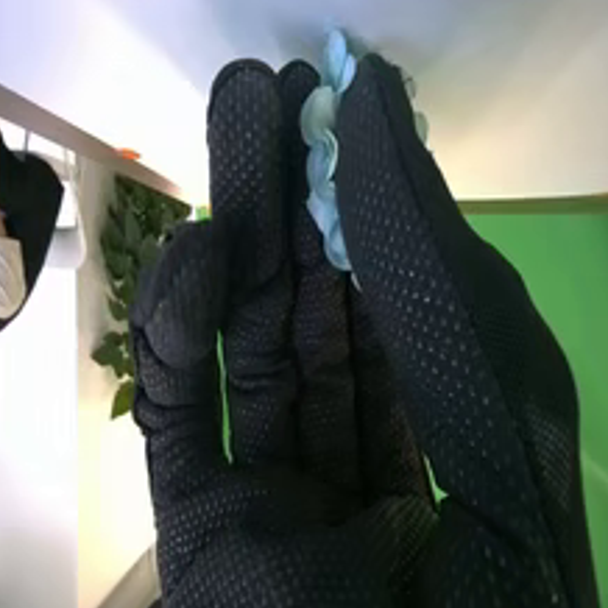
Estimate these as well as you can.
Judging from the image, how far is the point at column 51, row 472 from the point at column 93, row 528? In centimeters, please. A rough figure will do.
42 cm

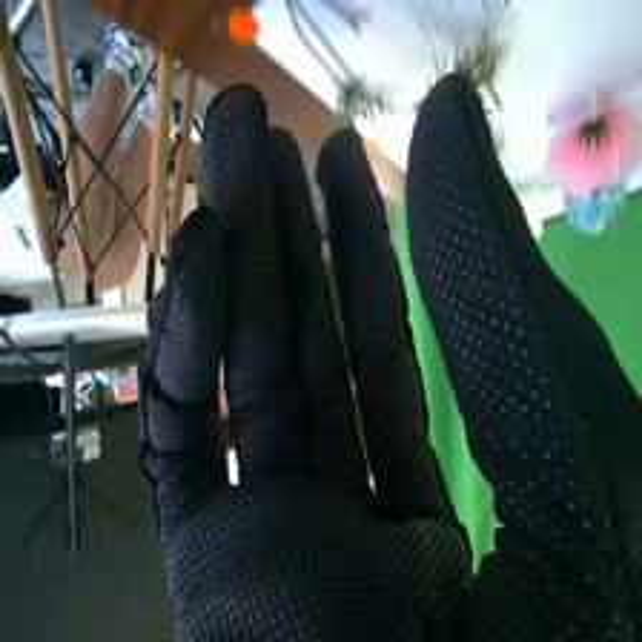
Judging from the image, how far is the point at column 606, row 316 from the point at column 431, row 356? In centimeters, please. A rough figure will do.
58 cm

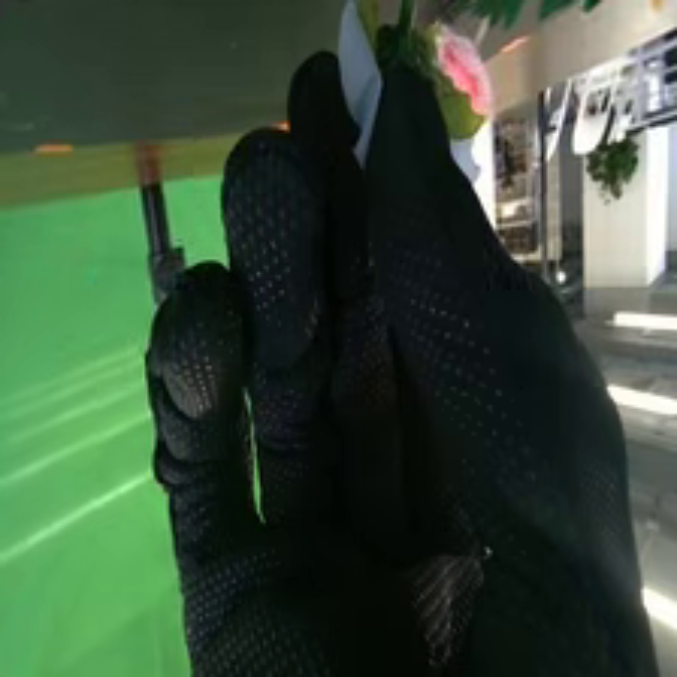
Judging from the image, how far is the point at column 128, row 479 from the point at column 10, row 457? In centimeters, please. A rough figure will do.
27 cm

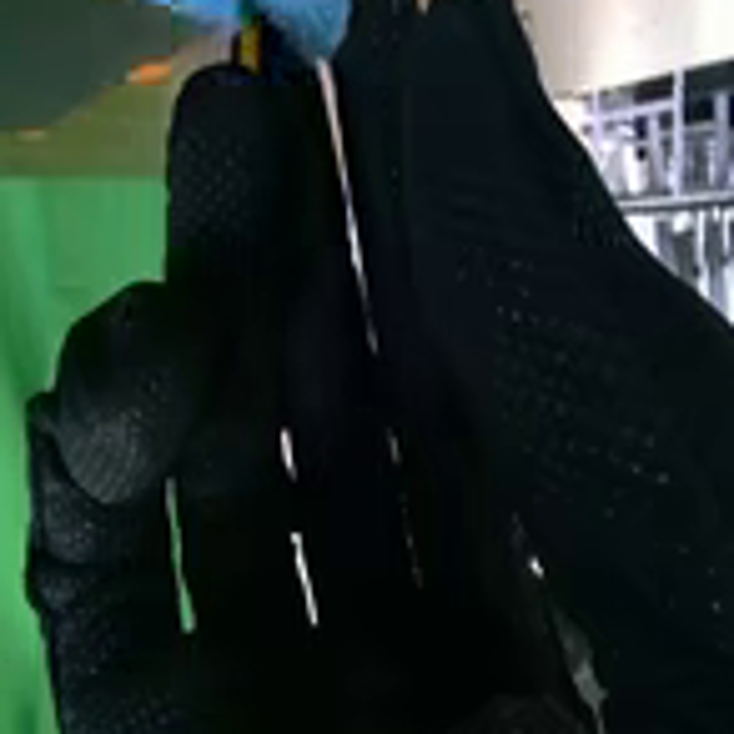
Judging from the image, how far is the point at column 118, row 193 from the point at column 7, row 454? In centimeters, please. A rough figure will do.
41 cm

